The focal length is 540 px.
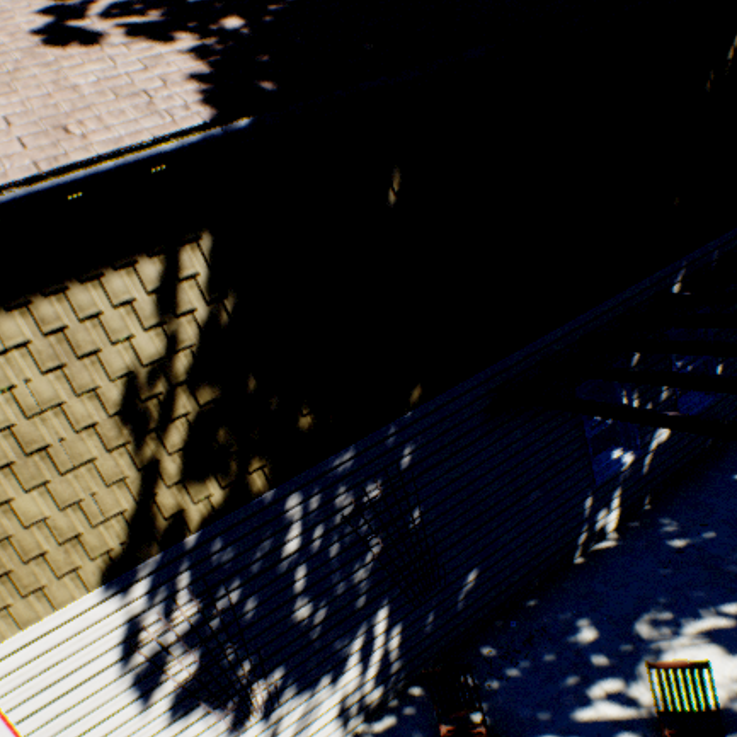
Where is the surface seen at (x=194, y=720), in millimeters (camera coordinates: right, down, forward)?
(-1916, 3892, 5419)

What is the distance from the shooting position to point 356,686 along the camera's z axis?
647 centimetres

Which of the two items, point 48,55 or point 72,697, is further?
point 48,55

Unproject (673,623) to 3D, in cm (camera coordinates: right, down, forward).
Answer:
(374, 321, 678)

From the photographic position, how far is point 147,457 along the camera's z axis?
198 inches

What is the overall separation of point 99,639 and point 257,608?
165 cm

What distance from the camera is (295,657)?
600 centimetres

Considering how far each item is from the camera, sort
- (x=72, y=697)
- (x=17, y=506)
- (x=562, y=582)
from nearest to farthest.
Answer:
1. (x=17, y=506)
2. (x=72, y=697)
3. (x=562, y=582)

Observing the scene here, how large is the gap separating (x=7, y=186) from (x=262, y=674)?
5.43 m

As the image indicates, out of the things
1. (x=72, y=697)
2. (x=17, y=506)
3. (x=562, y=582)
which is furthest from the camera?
(x=562, y=582)

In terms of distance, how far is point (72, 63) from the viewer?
5.52 m

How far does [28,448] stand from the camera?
177 inches

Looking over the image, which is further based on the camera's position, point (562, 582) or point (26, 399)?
point (562, 582)

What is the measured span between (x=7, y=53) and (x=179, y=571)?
18.2 feet

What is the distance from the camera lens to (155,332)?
16.5 feet

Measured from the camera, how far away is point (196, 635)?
17.6 feet

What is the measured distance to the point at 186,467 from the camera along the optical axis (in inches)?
206

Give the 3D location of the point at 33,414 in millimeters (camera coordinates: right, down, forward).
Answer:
(-2961, 423, 4518)

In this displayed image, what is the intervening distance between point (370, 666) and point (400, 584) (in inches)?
43.9

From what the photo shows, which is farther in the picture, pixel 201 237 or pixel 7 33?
pixel 7 33

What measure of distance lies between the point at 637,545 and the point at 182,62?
8561 mm

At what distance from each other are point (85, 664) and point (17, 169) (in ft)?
14.8

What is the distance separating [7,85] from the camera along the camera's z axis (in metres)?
5.17
